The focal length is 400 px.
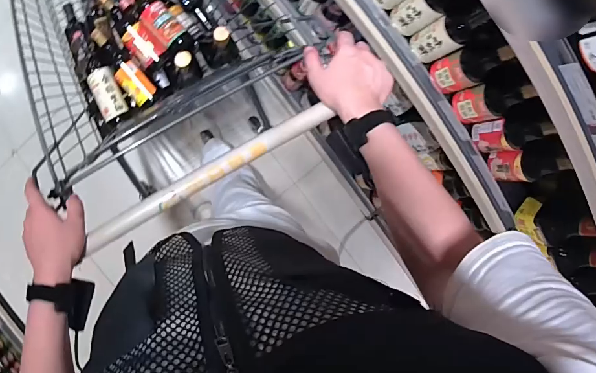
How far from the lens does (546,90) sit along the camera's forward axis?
439mm

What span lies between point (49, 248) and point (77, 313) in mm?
90

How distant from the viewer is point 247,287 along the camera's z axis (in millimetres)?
304

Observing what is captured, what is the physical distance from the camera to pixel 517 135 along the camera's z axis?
61.9 centimetres

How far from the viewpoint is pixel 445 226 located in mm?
403

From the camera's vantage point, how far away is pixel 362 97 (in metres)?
0.495

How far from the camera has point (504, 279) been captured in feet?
0.886

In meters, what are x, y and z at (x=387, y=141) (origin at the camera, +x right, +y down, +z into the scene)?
(0.104, -0.053, 0.456)

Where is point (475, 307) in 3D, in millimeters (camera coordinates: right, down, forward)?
(137, 94, 275)

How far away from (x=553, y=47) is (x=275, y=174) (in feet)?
3.854

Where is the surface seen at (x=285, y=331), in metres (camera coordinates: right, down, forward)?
(-0.007, 0.091, 0.239)

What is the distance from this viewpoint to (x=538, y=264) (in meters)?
0.267

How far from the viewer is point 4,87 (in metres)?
1.294

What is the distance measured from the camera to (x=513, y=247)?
0.969ft
